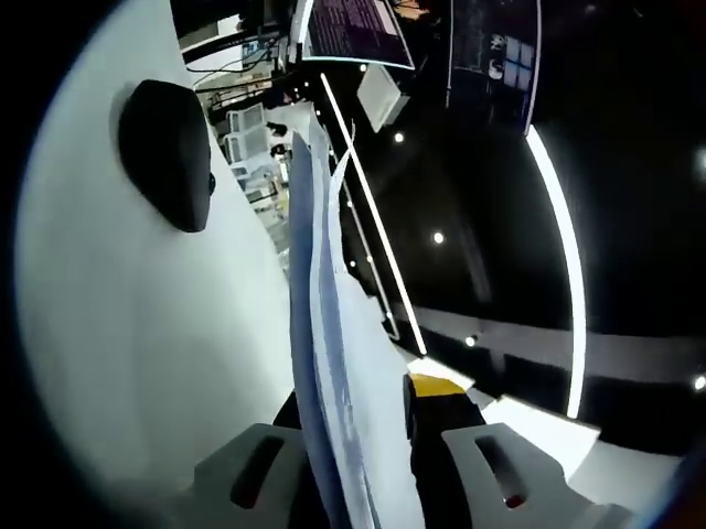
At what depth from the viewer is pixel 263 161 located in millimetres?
2555

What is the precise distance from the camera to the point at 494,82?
0.428 m

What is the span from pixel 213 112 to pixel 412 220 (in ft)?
12.418

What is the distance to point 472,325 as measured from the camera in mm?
3305

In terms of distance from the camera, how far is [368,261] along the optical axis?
6.082 m

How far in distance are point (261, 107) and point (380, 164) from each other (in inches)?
92.45

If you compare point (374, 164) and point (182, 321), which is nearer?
point (182, 321)

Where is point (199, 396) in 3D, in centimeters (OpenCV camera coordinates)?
(-7.8, 5.9, 6.9)

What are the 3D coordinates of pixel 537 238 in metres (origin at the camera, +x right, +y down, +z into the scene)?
(1.677, -0.273, 1.943)

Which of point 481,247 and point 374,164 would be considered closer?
point 481,247

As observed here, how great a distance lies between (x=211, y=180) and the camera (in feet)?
0.358

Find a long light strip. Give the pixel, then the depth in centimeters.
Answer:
(570, 255), 130.4 centimeters

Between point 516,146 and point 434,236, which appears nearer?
point 516,146

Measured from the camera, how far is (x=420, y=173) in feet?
10.527

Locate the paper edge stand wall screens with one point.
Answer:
(353,28)

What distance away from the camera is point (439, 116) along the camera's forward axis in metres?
2.414

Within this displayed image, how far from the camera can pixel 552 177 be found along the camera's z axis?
1.244 m

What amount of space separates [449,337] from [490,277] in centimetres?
172.7

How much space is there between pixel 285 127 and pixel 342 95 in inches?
70.49
